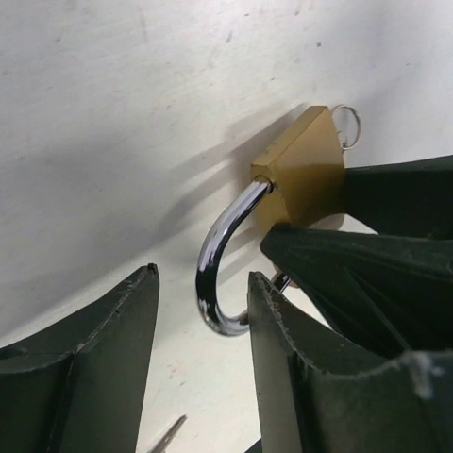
Which side of the fingers is the small brass padlock seen at (x=293, y=192) on, and how far over?
[a] 1.5 inches right
[b] 1.5 inches left
Answer: a
Please tell me the depth of the small brass padlock seen at (x=293, y=192) as seen from the camera.
[a] 6.9 inches
[b] 3.8 inches
Answer: a
